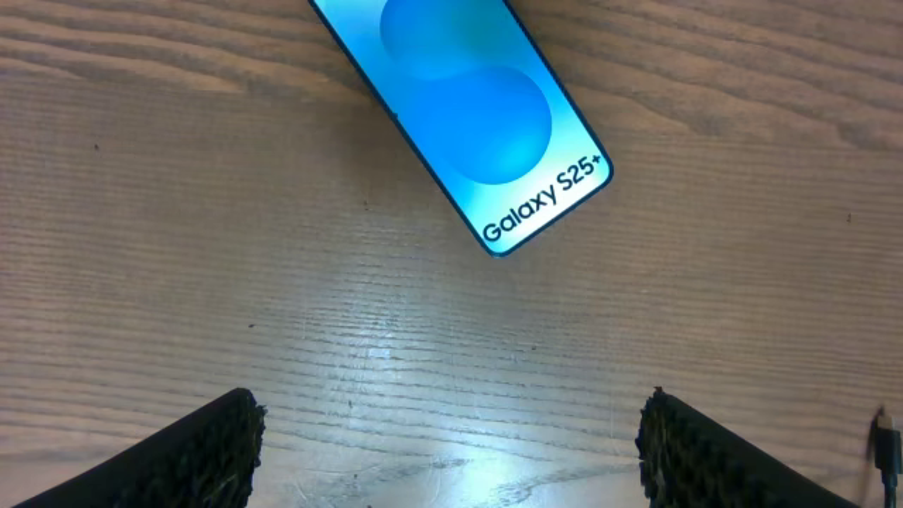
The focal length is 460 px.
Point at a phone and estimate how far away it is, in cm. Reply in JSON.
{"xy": [449, 62], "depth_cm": 21.1}
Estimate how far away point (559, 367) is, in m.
0.242
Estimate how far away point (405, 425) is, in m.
0.241
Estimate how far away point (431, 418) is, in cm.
24.2
